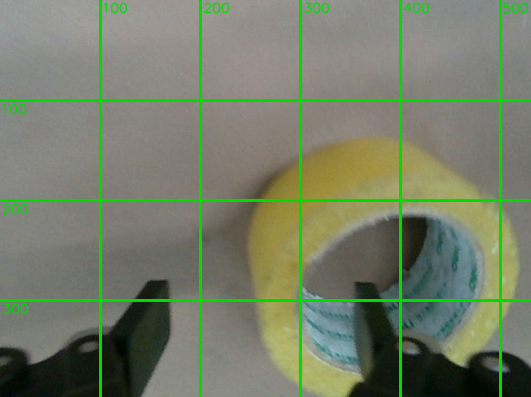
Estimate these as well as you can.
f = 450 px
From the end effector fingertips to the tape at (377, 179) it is 7 centimetres.
